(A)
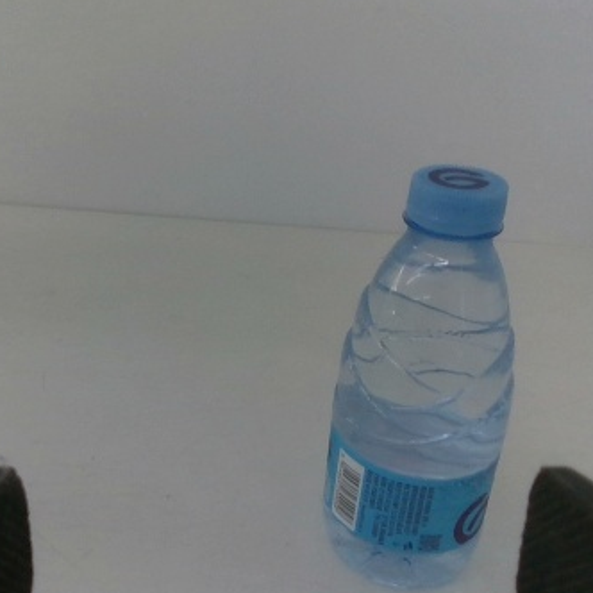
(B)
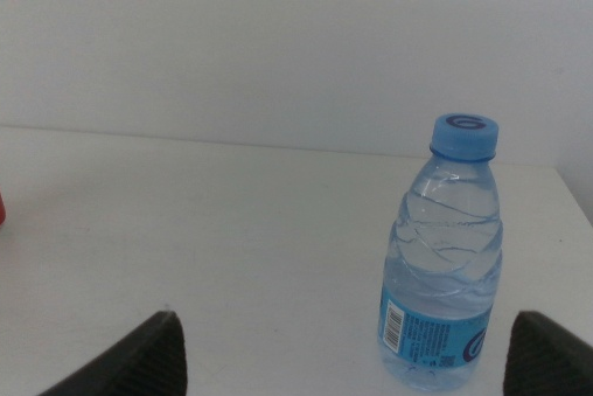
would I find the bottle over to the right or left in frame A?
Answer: right
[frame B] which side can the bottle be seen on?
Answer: right
